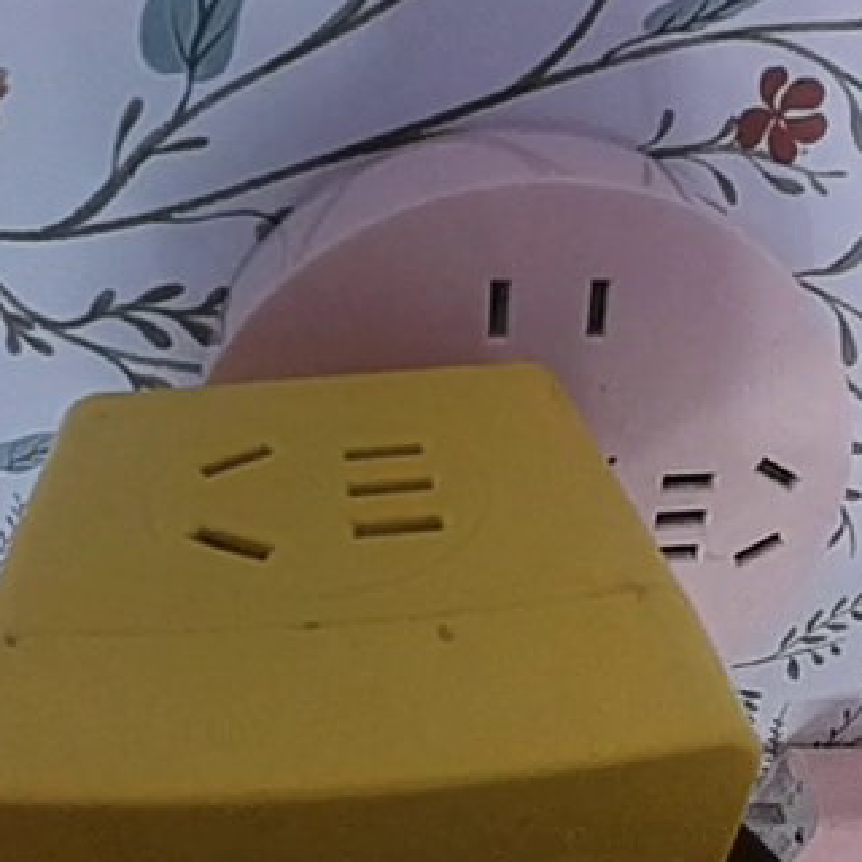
Q1. For the tool to point directly at the yellow cube adapter located at (343, 688), does it move up or down in the camera picture?
A1. Up, in its own frame.

Q2. Tell the distance of the fingers tips to the round pink socket located at (475, 249).
A2. It measures 2.5 inches.

